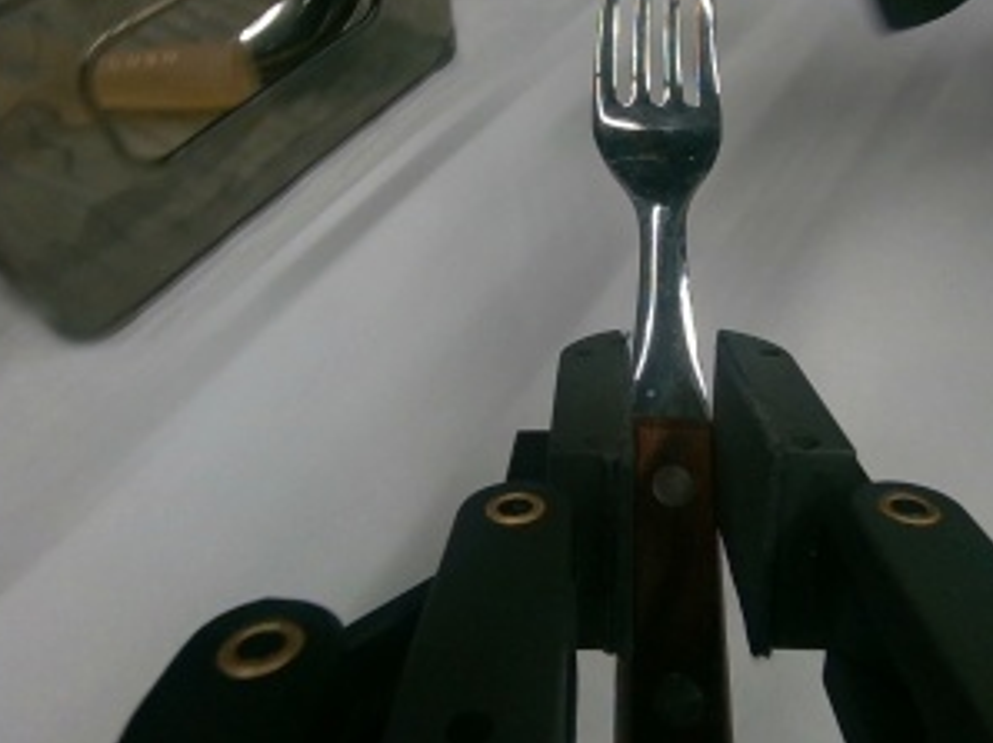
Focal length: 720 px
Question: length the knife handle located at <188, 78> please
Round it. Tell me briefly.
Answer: around 4 cm

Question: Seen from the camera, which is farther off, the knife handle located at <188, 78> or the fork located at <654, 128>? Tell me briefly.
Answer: That would be the knife handle.

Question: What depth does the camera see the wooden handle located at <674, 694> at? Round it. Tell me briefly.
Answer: It's 8 cm away.

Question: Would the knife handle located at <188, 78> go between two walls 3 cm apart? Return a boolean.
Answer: true

